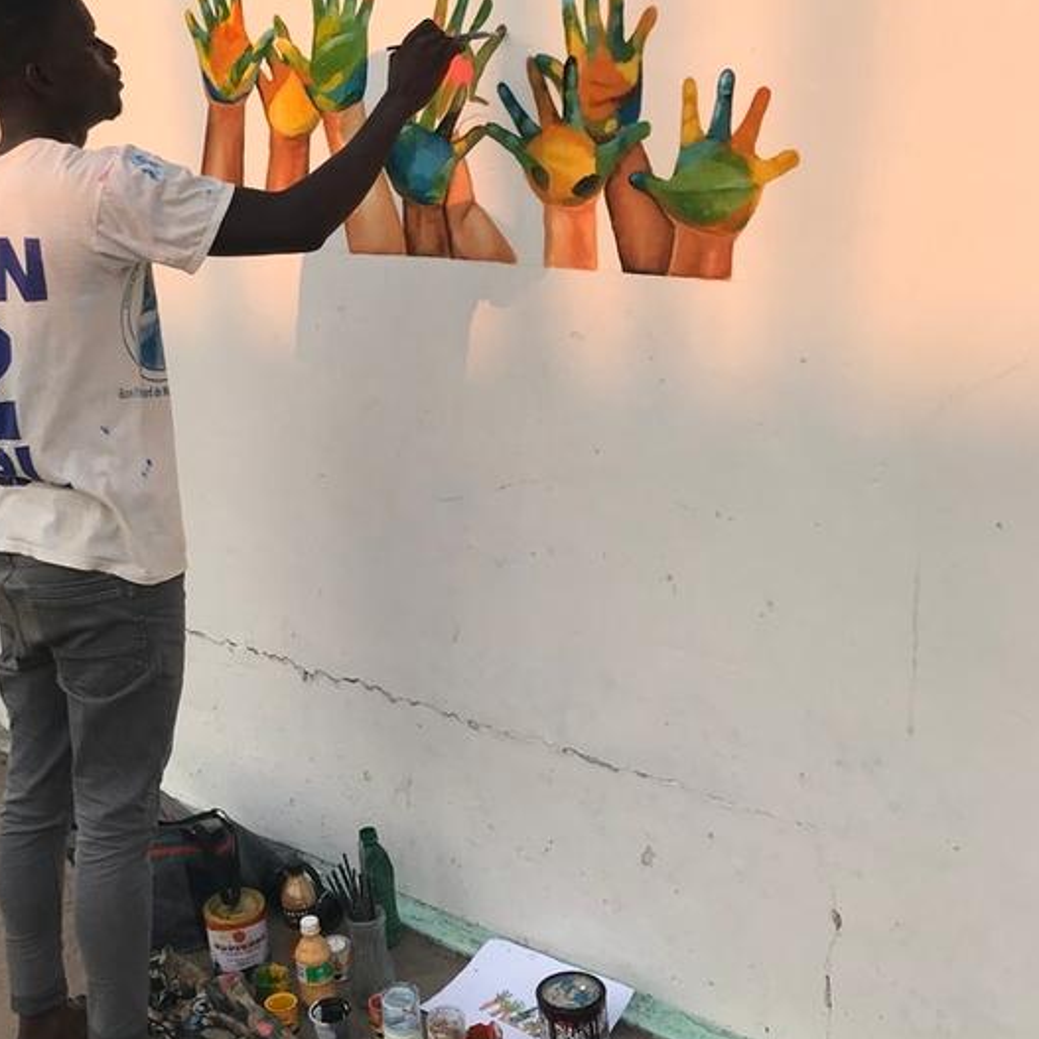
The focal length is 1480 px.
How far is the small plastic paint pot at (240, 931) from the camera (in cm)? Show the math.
Endpoints: (241, 887), (240, 974)
True size: about 16.0 cm
Apparent size = sqrt((241 - 240)^2 + (974 - 887)^2) = 87 px
Distance = focal length * true size / apparent size = 1480 * 16.0 / 87 = 272.2 cm
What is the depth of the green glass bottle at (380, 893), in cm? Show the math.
Endpoints: (366, 825), (396, 945)
True size: about 22.9 cm
Apparent size = sqrt((396 - 366)^2 + (945 - 825)^2) = 124 px
Distance = focal length * true size / apparent size = 1480 * 22.9 / 124 = 273.3 cm
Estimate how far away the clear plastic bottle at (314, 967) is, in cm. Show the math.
Endpoints: (304, 915), (321, 1000)
True size: about 15.2 cm
Apparent size = sqrt((321 - 304)^2 + (1000 - 915)^2) = 87 px
Distance = focal length * true size / apparent size = 1480 * 15.2 / 87 = 258.6 cm
